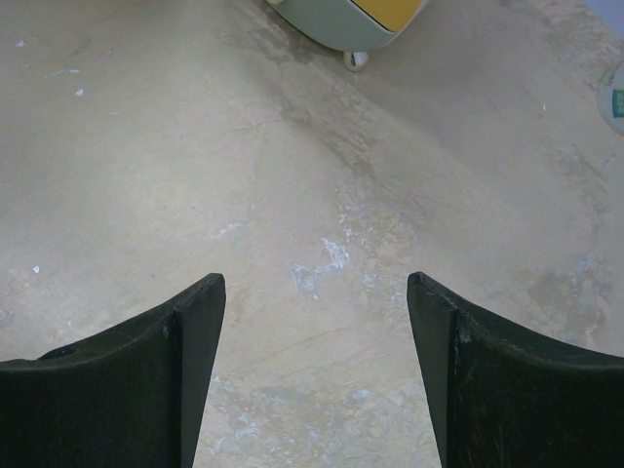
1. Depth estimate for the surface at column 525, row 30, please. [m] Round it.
Around 0.42 metres
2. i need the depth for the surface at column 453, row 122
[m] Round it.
Around 0.39 metres
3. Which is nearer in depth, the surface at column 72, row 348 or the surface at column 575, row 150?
The surface at column 72, row 348
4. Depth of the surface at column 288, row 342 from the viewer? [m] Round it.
Around 0.34 metres
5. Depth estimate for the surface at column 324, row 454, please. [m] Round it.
Around 0.32 metres
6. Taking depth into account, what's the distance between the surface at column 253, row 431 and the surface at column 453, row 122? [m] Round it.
Around 0.35 metres
